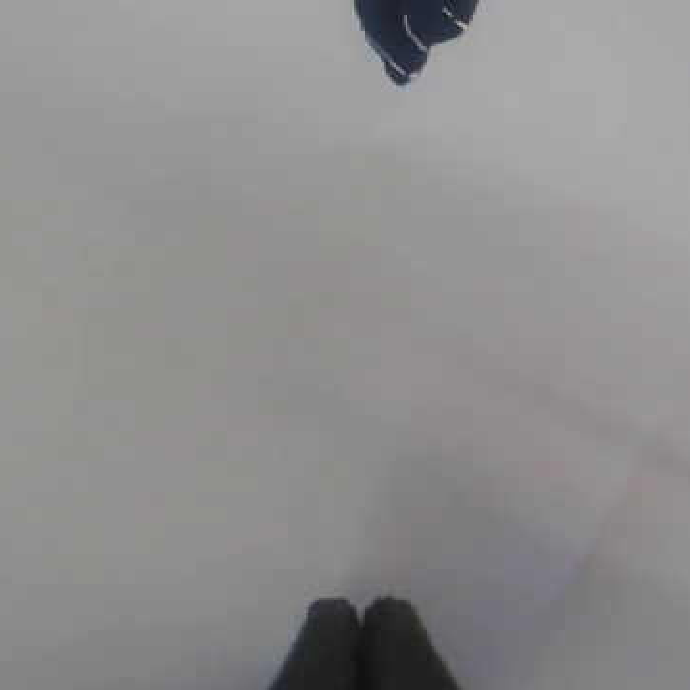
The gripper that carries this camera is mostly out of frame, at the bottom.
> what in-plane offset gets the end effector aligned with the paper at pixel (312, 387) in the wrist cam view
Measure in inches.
Needs 0.3 inches left and 1.0 inches up to point at the paper at pixel (312, 387).
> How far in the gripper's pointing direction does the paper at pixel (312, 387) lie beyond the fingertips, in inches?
Around 1.4 inches to go.
